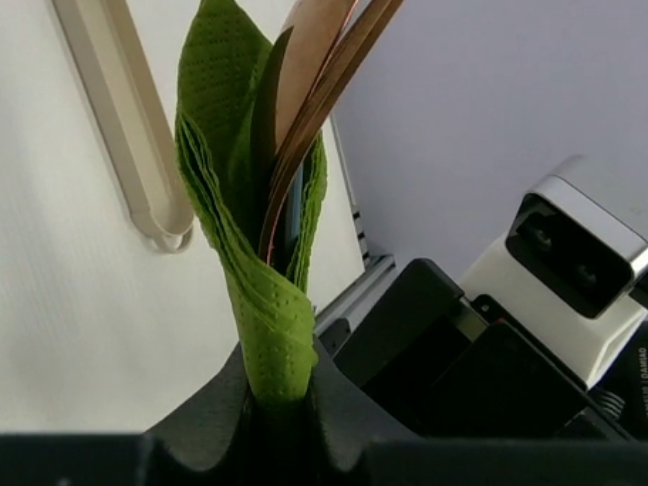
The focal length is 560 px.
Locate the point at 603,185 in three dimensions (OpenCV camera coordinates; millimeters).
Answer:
(87, -18, 181)

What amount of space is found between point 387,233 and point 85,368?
56.4 centimetres

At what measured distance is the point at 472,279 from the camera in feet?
0.708

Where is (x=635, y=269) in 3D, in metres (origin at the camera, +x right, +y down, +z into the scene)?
(0.092, 0.008, 0.169)

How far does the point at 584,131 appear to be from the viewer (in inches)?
27.32

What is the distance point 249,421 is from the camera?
0.087 meters

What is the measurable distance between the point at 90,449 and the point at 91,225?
34.9 cm

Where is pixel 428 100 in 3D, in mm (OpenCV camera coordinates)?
(137, -188, 754)

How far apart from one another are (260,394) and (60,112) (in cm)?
31.2

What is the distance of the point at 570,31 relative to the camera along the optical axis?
669 mm

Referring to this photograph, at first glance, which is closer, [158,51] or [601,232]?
[601,232]

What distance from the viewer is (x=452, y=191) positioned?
0.779 metres

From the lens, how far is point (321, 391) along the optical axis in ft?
0.319

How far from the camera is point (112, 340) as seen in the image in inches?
13.94

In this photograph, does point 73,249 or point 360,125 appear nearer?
point 73,249

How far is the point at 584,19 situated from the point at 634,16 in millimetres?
49

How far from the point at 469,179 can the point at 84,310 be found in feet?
1.846

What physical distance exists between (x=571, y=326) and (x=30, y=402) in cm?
27.4

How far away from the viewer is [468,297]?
0.717ft

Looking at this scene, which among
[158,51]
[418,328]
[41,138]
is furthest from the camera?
[158,51]

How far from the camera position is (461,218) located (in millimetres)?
785

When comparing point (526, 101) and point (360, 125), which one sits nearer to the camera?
point (526, 101)

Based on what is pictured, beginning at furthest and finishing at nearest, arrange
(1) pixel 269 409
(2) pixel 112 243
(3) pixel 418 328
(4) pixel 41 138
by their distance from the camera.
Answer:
(2) pixel 112 243
(4) pixel 41 138
(3) pixel 418 328
(1) pixel 269 409
